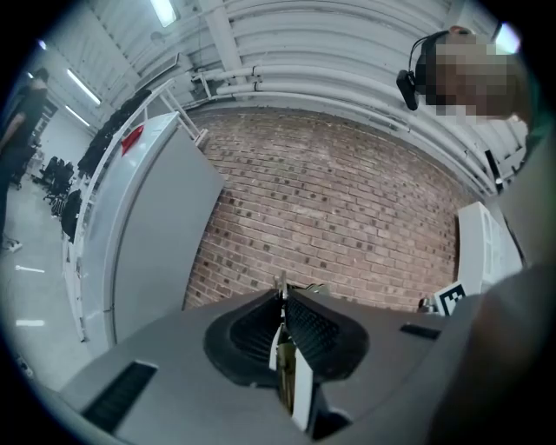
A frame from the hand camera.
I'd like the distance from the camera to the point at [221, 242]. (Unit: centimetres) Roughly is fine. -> 83 centimetres
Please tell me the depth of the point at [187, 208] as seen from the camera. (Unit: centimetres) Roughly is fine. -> 60 centimetres
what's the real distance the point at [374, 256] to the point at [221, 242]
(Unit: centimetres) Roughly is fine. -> 101 centimetres
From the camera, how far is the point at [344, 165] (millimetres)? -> 894 millimetres
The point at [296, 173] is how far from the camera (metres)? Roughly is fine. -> 0.91 metres
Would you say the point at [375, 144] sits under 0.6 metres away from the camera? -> nope
